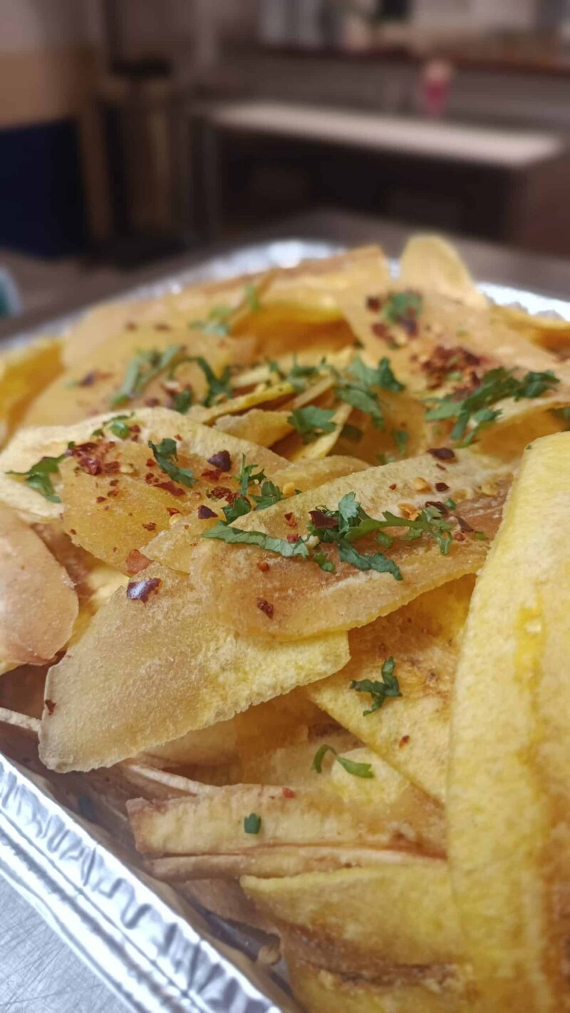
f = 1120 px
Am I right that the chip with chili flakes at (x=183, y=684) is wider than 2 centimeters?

Yes.

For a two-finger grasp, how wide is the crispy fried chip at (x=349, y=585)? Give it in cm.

Probably around 3.4 centimeters.

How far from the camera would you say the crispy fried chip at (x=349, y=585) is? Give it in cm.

The camera is 26.9 centimeters from the crispy fried chip at (x=349, y=585).

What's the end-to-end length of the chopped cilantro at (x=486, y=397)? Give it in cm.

Looks like 4.0 centimeters.

